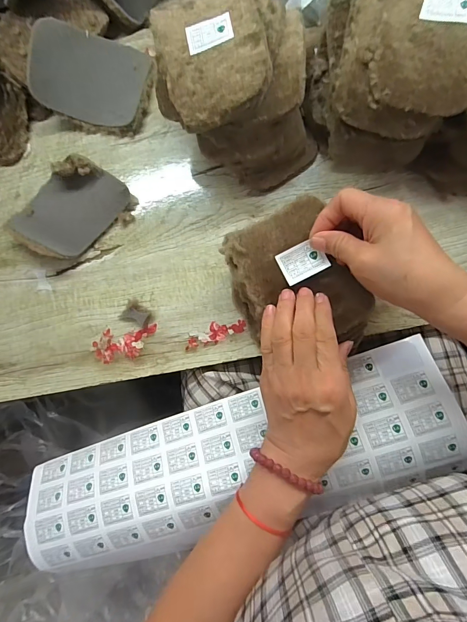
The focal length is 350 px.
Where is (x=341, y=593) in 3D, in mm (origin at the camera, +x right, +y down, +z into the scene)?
(55, 146, 178)

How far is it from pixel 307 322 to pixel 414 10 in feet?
0.866

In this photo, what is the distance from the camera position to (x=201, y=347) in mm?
363

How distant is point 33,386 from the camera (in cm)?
37.8

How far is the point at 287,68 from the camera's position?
313 mm

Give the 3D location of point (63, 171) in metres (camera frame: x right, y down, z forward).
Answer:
(-0.184, -0.152, 0.376)

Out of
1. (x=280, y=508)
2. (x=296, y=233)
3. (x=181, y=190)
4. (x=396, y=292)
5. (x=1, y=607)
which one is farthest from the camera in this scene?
(x=1, y=607)

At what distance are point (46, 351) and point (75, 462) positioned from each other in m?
0.131

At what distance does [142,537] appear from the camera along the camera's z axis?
0.354 m

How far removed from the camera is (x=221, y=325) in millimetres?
363

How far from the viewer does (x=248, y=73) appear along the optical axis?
0.281 meters

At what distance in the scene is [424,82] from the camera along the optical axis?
0.913 ft

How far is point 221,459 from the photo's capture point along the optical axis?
1.142 ft

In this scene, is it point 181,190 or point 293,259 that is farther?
point 181,190

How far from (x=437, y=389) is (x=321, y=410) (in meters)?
0.136

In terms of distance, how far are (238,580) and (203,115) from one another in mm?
378

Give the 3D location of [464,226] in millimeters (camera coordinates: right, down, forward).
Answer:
(233, -86, 351)

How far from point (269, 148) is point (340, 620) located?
0.356 metres

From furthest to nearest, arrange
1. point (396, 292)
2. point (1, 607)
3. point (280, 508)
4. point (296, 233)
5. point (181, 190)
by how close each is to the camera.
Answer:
1. point (1, 607)
2. point (181, 190)
3. point (296, 233)
4. point (280, 508)
5. point (396, 292)

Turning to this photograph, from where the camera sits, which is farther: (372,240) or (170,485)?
(170,485)

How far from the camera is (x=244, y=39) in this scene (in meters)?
0.288

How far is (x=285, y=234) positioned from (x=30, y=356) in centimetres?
30.4
